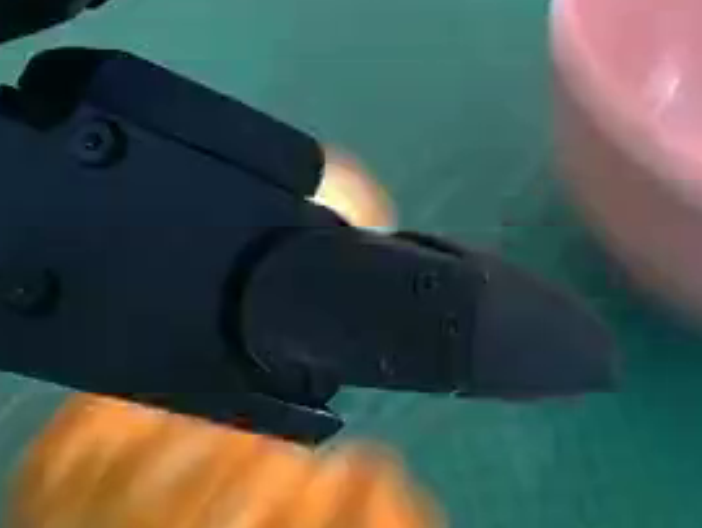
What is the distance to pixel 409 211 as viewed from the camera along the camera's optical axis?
422 millimetres

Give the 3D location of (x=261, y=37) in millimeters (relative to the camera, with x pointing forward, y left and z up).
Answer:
(485, 42, 108)

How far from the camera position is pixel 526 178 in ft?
1.470

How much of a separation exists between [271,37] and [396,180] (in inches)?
4.17

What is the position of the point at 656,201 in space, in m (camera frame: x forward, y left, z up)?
(0.314, -0.097, 0.019)

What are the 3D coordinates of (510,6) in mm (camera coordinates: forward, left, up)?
(543, -87, 141)

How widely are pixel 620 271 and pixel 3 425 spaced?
0.233 meters

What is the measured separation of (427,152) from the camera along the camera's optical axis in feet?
1.481

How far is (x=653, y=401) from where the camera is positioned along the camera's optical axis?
369 mm

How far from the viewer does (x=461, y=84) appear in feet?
1.603

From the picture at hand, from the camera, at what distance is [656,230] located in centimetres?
32.3

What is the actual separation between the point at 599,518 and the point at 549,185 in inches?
6.41

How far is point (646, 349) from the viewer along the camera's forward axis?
38.5 centimetres

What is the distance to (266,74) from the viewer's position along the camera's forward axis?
1.537ft

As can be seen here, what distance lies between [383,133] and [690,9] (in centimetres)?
14.5

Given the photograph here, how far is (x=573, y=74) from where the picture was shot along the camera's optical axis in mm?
331
